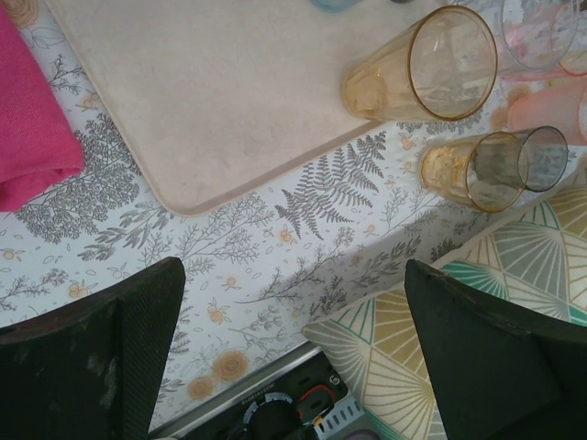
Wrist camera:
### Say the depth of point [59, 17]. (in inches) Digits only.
12

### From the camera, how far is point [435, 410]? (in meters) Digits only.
0.35

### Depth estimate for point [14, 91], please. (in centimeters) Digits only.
28

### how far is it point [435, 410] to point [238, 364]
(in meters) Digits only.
0.21

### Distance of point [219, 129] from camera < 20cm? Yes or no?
No.

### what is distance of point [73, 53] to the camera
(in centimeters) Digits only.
32

